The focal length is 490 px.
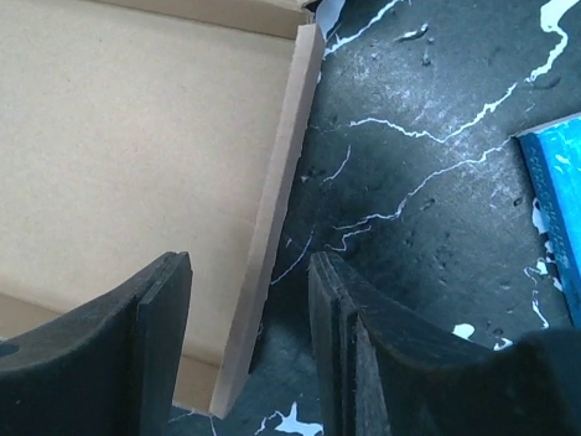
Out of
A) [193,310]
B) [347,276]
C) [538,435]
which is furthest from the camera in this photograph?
[193,310]

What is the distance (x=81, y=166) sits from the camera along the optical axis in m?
0.193

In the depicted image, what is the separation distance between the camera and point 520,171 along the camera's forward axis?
165 millimetres

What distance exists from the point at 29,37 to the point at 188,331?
135 mm

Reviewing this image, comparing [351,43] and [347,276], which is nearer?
[347,276]

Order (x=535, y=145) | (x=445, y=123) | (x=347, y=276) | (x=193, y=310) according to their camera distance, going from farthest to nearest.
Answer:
1. (x=193, y=310)
2. (x=445, y=123)
3. (x=535, y=145)
4. (x=347, y=276)

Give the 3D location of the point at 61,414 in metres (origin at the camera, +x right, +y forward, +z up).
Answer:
(-0.029, 0.060, -0.025)

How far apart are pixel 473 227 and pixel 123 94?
0.455ft

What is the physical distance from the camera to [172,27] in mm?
178

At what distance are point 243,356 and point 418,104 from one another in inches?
4.15

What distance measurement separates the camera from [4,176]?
0.200 meters

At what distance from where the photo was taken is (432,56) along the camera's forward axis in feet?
0.541

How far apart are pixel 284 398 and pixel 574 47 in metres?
0.160

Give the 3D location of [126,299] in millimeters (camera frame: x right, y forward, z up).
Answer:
(-34, 101, -17)

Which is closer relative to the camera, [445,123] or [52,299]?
[445,123]

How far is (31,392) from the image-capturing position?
2.08 inches

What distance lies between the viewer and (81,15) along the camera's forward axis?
18.4cm

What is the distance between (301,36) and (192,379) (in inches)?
4.93

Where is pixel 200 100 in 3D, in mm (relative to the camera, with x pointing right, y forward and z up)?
(-34, 180, 44)

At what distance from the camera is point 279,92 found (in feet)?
0.572

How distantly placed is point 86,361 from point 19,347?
0.014 meters

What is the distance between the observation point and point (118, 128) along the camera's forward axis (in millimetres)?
188

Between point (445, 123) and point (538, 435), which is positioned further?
point (445, 123)
